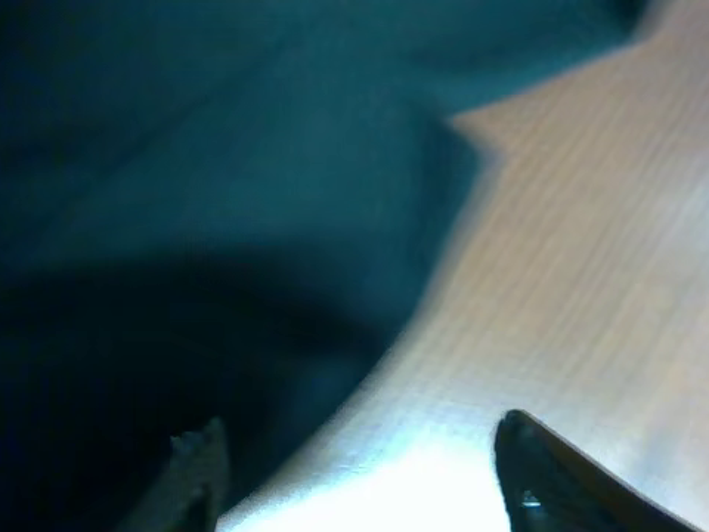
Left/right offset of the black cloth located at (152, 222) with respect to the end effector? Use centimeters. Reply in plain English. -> For the fingers to line up with the black cloth located at (152, 222), the hand should shift 5.6 cm left.
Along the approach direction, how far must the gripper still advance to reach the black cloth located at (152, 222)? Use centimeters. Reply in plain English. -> Depth-wise, along the approach, the black cloth located at (152, 222) lies in front of the fingers by 5.0 cm.
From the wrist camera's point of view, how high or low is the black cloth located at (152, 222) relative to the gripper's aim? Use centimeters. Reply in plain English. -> The TCP, moving up or down in the tool frame to center on the black cloth located at (152, 222), needs to go 2.6 cm up.
